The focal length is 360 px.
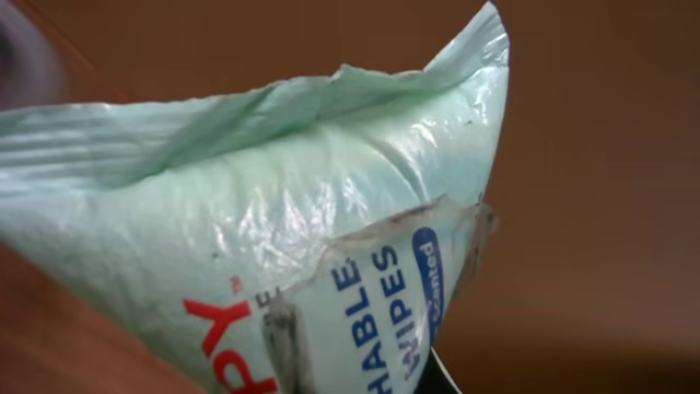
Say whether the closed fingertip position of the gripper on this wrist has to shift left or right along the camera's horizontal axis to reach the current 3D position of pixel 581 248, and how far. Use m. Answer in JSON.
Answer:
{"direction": "right", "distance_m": 0.364}

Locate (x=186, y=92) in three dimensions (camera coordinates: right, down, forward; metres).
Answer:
(-0.275, -0.175, 0.587)

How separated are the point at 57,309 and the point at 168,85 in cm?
36.4

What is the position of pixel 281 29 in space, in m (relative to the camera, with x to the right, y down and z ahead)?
(-0.096, -0.231, 0.483)

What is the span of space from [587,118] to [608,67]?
64mm

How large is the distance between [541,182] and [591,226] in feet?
0.351

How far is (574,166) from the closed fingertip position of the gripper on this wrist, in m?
0.507

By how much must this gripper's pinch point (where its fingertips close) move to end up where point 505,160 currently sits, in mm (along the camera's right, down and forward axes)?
(224, -88, 417)

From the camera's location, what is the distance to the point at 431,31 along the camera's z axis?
1.423 feet

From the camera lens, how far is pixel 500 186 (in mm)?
538

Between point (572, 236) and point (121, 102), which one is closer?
point (572, 236)

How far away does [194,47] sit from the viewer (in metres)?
0.535

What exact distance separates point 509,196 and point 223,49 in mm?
483

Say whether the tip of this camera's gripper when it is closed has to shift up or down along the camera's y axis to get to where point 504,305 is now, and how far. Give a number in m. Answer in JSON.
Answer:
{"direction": "down", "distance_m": 0.172}

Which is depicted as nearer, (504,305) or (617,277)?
(617,277)

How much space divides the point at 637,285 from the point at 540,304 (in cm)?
14.9

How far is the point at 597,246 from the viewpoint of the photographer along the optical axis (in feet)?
1.789

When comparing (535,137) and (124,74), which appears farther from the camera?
(124,74)

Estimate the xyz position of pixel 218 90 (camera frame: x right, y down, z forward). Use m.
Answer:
(-0.213, -0.172, 0.565)

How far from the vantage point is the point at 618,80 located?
0.416 m

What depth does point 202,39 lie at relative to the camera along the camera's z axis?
0.524 metres

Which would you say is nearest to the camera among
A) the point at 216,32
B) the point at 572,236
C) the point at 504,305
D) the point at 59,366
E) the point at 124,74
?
the point at 59,366

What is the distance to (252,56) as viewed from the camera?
20.33 inches

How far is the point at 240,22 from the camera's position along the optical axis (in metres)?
0.494

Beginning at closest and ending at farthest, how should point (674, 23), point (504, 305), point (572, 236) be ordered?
point (674, 23) < point (572, 236) < point (504, 305)

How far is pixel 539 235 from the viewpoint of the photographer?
0.566 meters

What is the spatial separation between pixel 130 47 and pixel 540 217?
70.2cm
